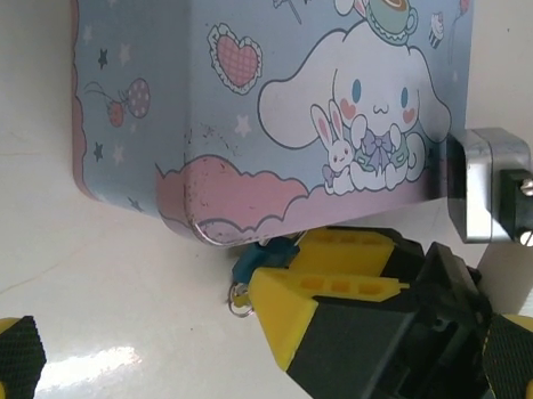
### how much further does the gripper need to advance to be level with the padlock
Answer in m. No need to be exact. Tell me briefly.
0.11 m from the fingertips.

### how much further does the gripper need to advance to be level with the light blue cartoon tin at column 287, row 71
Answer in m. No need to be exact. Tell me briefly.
0.06 m from the fingertips.

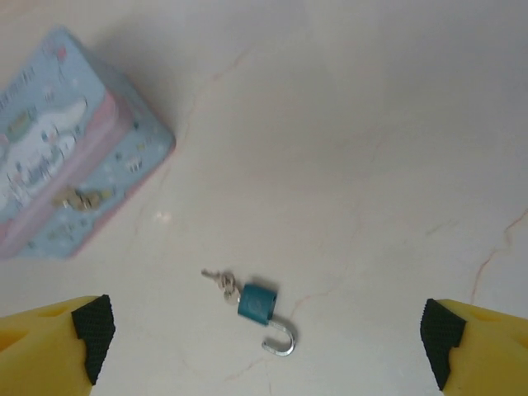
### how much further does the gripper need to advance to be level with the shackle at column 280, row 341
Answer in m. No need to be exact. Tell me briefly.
0.09 m from the fingertips.

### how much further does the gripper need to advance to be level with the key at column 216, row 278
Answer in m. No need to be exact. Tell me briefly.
0.14 m from the fingertips.

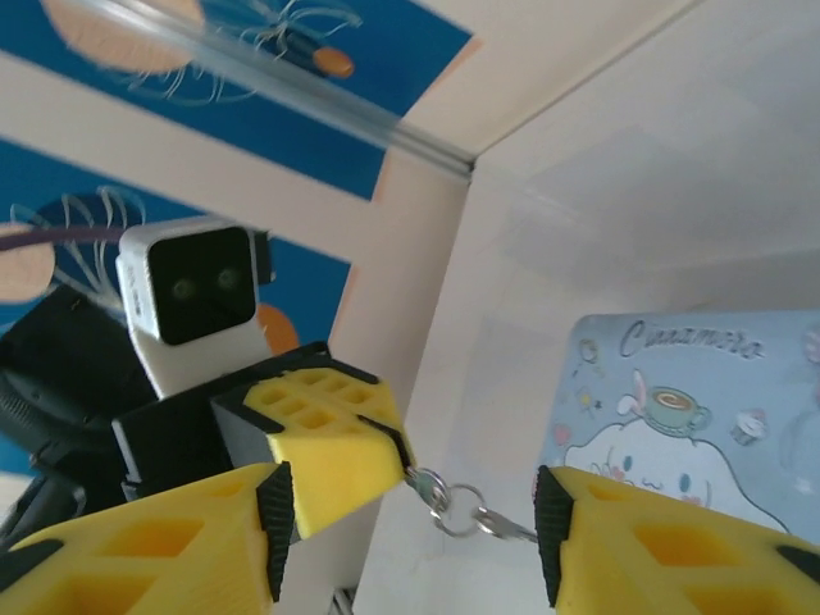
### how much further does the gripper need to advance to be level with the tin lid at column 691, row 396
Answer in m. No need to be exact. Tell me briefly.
0.13 m from the fingertips.

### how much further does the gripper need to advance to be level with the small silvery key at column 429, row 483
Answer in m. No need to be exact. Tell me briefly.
0.04 m from the fingertips.

